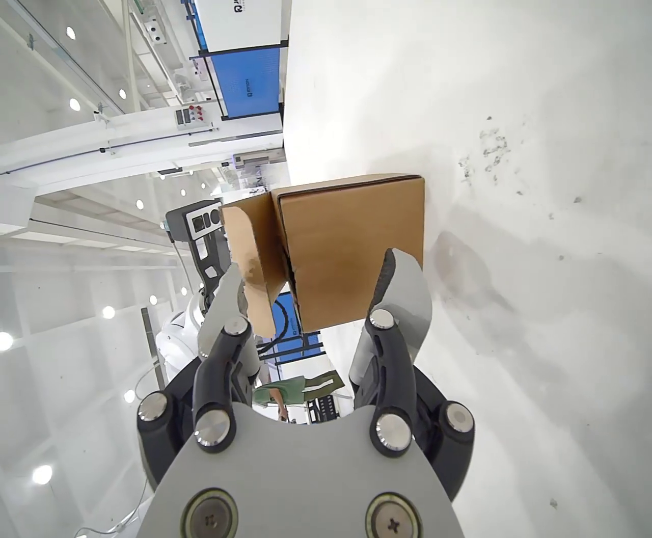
Prompt: How far away does the spot at pixel (144, 293) sit from the point where this was shot?
Response: 4.5 meters

Prompt: How far does the spot at pixel (71, 469) lie from the point of view of this shot?
Response: 2.8 meters

Prompt: Now determine: the carton at (351, 246) or the spot at pixel (340, 35), which is farther from the camera?
Response: The spot at pixel (340, 35)

Prompt: What's the z-distance of the spot at pixel (129, 182) from the camera?
Response: 4.1 meters

Prompt: In this picture, how far from the camera is the spot at pixel (83, 398)?
Response: 3.2 meters

Prompt: How far does the camera sit from the spot at pixel (61, 392)?
Response: 3.0 meters

